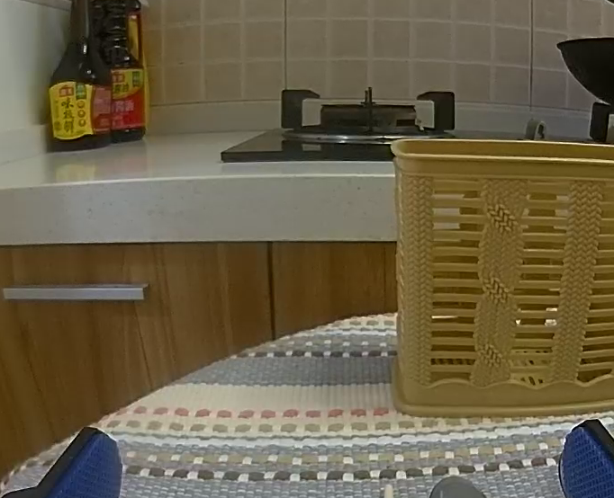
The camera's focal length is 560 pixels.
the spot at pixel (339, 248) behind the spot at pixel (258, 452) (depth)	6.2 inches.
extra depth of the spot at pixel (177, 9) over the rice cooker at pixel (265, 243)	Rice cooker not found.
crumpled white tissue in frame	NO.
